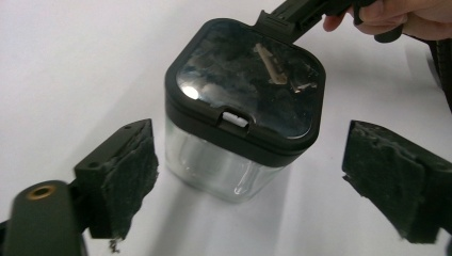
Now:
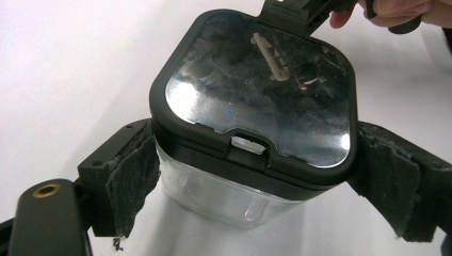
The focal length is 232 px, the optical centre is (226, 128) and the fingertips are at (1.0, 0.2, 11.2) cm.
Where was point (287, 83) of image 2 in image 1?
[268, 77]
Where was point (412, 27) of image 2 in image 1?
[394, 36]
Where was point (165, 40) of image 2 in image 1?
[176, 40]
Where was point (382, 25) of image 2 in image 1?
[368, 32]
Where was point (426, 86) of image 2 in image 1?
[409, 99]
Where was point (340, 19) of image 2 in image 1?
[332, 23]
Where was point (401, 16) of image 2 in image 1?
[383, 25]
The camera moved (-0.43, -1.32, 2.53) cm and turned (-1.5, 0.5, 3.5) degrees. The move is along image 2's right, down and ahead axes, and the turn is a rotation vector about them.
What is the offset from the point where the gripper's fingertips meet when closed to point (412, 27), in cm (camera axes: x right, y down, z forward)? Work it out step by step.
Same point in image 1: (394, 36)
Lens distortion: small
With the camera's turn undone = (394, 36) rotated by (1.5, -0.5, -3.5) degrees = (387, 19)
Parallax in x = 387 − 412 = -25 px
Pixels from centre = 387 − 226 = 161 px
Depth = (focal length × move right − pixels from centre × move ahead) ÷ parallax = (232 × (-0.43) − 161 × 2.53) ÷ (-25) = (-99.76 − 407.33) ÷ (-25) = -507.09 ÷ (-25) = 20.3 cm
Right of the camera = (x − centre x) × depth ÷ focal length = (412 − 226) × 20.3 ÷ 232 = 16.3 cm
Down from the camera = (y − centre y) × depth ÷ focal length = (27 − 128) × 20.3 ÷ 232 = -8.8 cm
Offset = (right, down, depth) − fingertips = (16.3, -8.8, 20.3) − (1.0, 0.2, 11.2) = (15.3, -9.0, 9.1) cm
Would the fingertips close on that exact spot? no
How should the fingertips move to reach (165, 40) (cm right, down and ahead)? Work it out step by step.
Same point in image 1: (176, 40)
Lens distortion: small
With the camera's turn undone = (176, 40) rotated by (1.5, -0.5, -3.5) degrees = (168, 36)
Parallax in y = 36 − 40 = -4 px, too small to triangulate
Depth by eye ≈ 22.1 cm
Right of the camera = (x − centre x) × depth ÷ focal length = (165 − 226) × 22.1 ÷ 232 = -5.8 cm
Down from the camera = (y − centre y) × depth ÷ focal length = (40 − 128) × 22.1 ÷ 232 = -8.4 cm
Offset = (right, down, depth) − fingertips = (-5.8, -8.4, 22.1) − (1.0, 0.2, 11.2) = (-6.8, -8.6, 10.9) cm
Would the fingertips close on that exact spot? no
